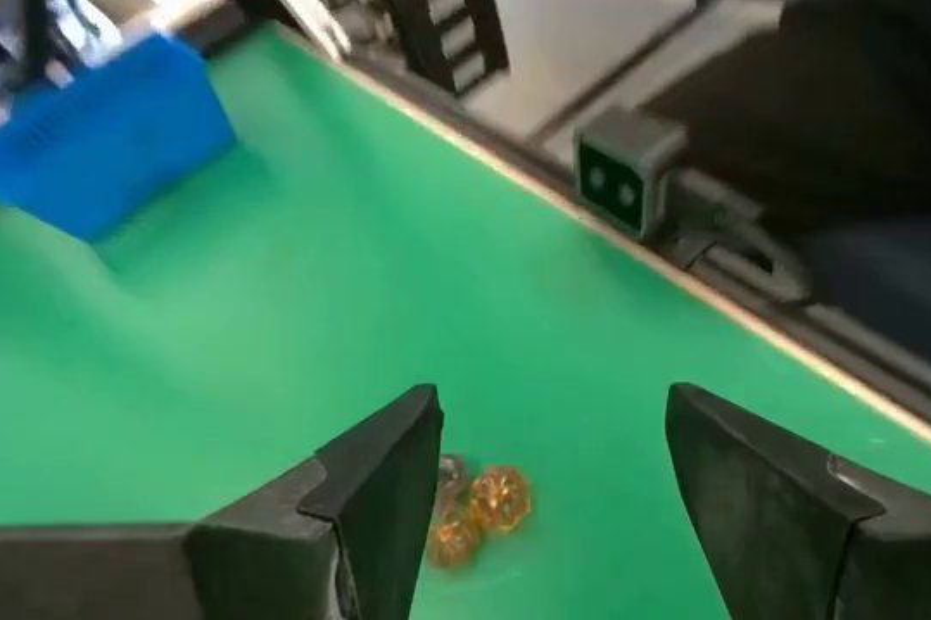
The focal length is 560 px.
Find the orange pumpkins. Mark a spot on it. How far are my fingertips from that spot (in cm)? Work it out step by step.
Where the fingertips would meet: at (553, 412), depth ≈ 11.0 cm
Orange pumpkins: at (481, 506), depth ≈ 20.6 cm
Forward = object depth - fingertip depth = 20.6 - 11.0 = 9.6 cm
Right of the fingertips ≈ -1.8 cm
Down from the fingertips ≈ 5.2 cm
Distance = sqrt(forward^2 + right^2 + down^2) = sqrt(9.6^2 + (-1.8)^2 + 5.2^2) = 11.1 cm
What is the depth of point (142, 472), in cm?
26.1
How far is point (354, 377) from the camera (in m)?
0.262
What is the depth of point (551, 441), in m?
0.219
